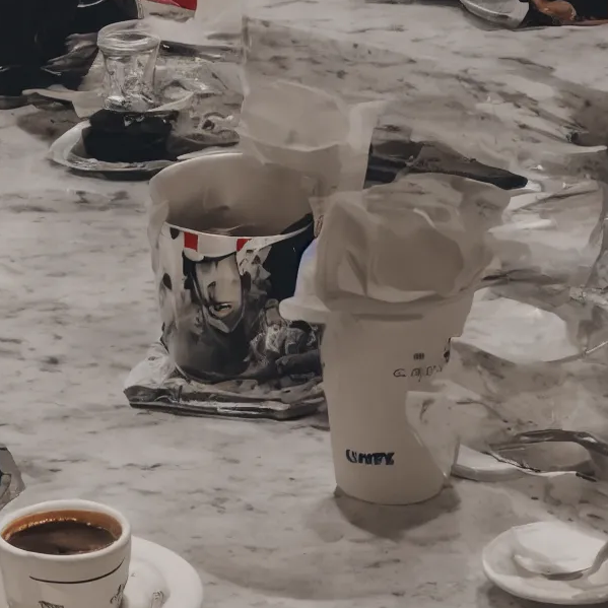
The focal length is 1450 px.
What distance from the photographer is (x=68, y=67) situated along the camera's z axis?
1679 mm

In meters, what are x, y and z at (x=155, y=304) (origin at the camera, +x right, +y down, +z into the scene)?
(-0.12, 0.00, 1.17)

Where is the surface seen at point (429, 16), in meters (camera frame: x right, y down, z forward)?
(0.12, -0.28, 1.42)

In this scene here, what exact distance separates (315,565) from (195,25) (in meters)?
0.92

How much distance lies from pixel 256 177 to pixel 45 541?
39cm

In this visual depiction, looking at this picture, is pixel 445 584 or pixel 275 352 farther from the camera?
pixel 275 352

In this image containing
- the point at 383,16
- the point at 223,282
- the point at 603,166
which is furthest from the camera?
the point at 383,16

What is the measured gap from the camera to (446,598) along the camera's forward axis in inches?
31.4

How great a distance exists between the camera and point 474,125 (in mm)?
1294

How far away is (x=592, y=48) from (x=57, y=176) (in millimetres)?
557

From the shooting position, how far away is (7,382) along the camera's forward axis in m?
1.04

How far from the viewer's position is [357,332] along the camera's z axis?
84cm

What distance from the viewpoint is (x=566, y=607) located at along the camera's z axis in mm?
782

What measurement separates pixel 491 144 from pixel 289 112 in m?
0.32

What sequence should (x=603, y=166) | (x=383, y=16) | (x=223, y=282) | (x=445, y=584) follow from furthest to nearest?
(x=383, y=16) → (x=603, y=166) → (x=223, y=282) → (x=445, y=584)

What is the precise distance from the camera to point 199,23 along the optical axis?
1.59 meters

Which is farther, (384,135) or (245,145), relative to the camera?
(384,135)

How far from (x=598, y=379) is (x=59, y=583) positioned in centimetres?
44

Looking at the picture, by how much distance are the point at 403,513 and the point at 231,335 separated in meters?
0.20

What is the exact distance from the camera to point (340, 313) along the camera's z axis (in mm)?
839

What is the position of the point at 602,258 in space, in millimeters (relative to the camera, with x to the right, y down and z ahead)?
(235, -36, 1150)

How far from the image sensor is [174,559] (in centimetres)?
80

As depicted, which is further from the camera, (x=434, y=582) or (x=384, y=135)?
(x=384, y=135)
